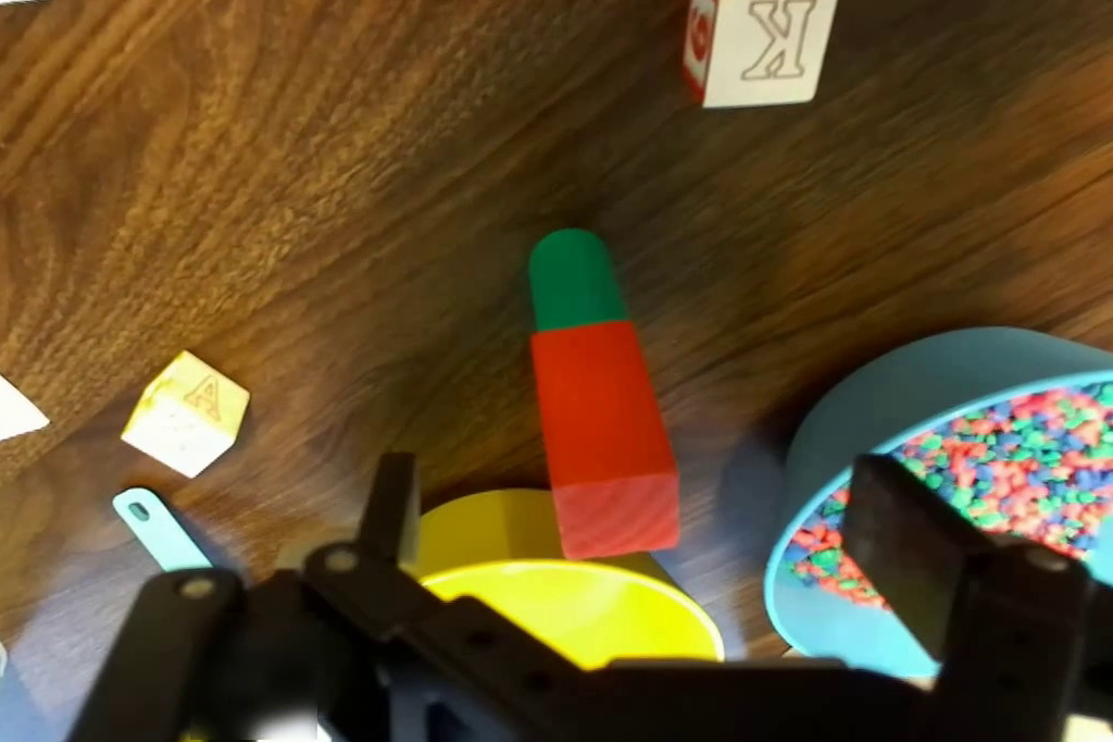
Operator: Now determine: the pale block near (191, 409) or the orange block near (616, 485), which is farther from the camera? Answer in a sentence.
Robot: That would be the pale block.
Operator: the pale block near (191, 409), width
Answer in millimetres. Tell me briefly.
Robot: Something like 38 mm.
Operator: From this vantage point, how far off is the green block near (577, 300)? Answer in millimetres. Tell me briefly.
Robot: Maybe 241 mm.
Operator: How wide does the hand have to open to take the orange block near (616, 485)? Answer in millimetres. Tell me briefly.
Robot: About 29 mm.
